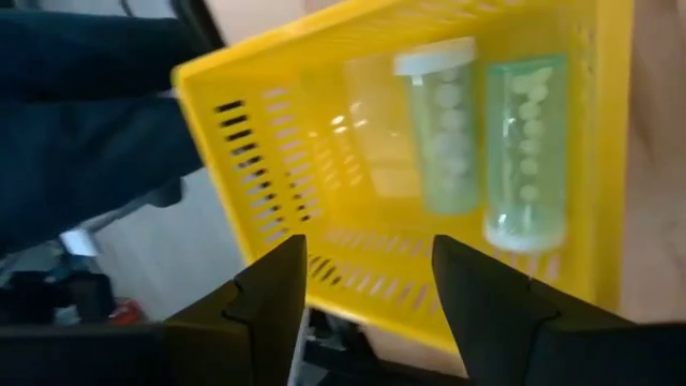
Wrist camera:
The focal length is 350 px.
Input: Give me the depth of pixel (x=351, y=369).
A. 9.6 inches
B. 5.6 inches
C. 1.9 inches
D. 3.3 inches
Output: A. 9.6 inches
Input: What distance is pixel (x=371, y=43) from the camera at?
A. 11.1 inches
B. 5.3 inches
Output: B. 5.3 inches
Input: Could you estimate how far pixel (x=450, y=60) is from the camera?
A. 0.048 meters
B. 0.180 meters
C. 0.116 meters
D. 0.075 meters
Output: C. 0.116 meters
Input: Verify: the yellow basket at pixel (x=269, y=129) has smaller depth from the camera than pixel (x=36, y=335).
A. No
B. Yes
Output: A. No
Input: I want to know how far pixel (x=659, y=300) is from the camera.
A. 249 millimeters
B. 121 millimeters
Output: B. 121 millimeters
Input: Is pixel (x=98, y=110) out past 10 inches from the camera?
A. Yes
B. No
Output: A. Yes
